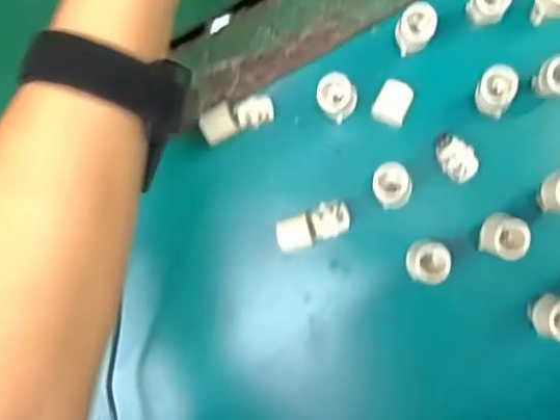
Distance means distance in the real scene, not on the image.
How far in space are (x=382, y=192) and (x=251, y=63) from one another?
12.2 cm

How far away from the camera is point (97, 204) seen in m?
0.23

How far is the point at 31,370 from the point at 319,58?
24.8cm

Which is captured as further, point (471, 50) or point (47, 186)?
point (471, 50)

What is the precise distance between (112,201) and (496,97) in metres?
0.21

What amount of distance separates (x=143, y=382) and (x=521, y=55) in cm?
31.1

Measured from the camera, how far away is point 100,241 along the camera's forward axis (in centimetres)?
23.6

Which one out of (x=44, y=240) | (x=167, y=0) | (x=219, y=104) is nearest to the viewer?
(x=44, y=240)

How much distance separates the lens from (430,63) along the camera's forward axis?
0.37 m

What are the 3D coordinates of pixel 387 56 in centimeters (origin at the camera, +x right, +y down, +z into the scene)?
(6.7, -9.6, 37.4)

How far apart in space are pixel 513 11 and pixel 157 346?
0.31 meters

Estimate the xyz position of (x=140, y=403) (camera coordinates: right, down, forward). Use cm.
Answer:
(-8.8, 12.3, 38.0)

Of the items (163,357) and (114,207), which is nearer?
(114,207)

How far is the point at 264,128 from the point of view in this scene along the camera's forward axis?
0.38 m

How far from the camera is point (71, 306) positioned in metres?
0.23

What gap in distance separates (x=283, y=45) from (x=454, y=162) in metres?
0.13

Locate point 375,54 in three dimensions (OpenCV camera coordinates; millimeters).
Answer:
(60, -97, 374)

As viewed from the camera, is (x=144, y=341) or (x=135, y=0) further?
(x=144, y=341)

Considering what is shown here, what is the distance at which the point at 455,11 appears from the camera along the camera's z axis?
1.214 feet

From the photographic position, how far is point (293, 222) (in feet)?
1.18

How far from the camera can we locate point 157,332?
1.280 feet

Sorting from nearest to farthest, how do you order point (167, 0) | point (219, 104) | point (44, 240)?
point (44, 240), point (167, 0), point (219, 104)

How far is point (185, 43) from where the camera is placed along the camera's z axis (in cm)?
39.1
